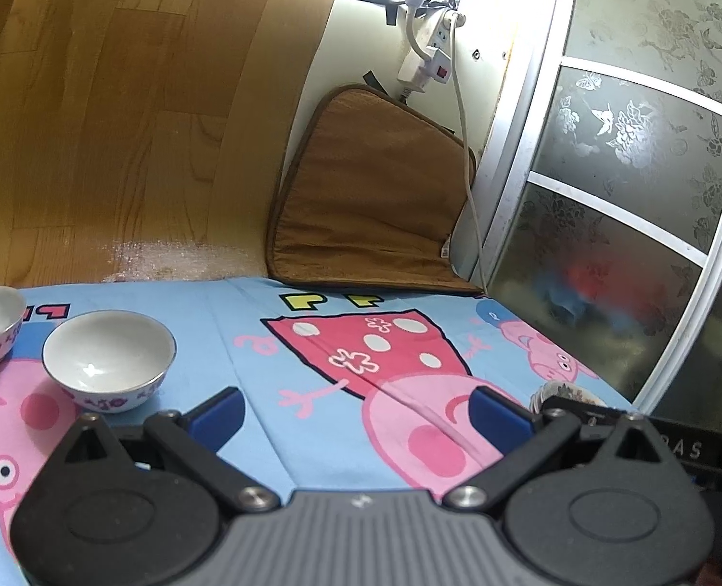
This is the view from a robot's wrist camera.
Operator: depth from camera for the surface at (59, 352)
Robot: Its depth is about 6.5 inches.
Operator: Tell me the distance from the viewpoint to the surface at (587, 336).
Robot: The depth is 22.9 inches.
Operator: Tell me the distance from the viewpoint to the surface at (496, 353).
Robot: It's about 16.2 inches away.
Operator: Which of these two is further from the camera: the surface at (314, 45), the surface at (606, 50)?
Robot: The farther one is the surface at (606, 50).
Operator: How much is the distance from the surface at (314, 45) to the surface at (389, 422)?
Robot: Just about 17.8 inches.
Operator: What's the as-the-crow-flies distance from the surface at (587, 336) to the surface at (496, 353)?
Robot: Approximately 12.5 inches.
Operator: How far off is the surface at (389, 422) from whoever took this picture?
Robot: The surface at (389, 422) sits about 10.0 inches away.
